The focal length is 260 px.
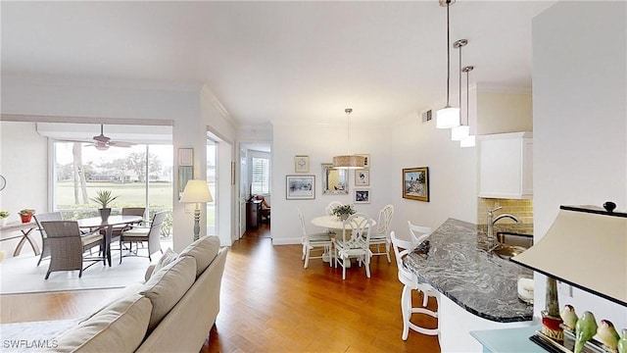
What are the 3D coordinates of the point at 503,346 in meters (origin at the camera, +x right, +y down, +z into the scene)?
(0.70, 0.63, 0.96)

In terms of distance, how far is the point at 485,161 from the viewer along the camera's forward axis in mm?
3428

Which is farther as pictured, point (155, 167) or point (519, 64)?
point (155, 167)

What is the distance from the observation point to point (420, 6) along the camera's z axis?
6.06ft

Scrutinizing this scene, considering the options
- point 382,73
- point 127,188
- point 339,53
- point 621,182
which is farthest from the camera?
point 127,188

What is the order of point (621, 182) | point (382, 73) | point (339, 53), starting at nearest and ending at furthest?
1. point (621, 182)
2. point (339, 53)
3. point (382, 73)

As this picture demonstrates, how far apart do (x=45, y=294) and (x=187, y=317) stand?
2932mm

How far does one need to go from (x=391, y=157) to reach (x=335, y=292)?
365cm

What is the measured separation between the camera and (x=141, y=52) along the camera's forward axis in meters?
2.55

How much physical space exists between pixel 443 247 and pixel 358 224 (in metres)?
1.69

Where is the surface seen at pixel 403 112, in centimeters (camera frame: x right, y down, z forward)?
(167, -119, 483)

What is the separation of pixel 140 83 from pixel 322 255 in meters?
3.77

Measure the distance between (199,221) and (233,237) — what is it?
256 cm

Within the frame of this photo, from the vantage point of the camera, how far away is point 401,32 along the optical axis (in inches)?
85.7

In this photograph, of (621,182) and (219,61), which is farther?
(219,61)

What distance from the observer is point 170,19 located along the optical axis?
6.59 ft

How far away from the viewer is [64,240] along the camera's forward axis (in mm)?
3666

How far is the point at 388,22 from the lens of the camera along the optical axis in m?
2.02

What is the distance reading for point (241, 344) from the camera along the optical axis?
2273 millimetres

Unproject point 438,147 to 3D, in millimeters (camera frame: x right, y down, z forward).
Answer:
(2058, -476, 4277)

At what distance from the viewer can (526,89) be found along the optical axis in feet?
11.7

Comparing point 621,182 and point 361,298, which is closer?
point 621,182

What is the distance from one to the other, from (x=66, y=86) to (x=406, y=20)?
4039 mm
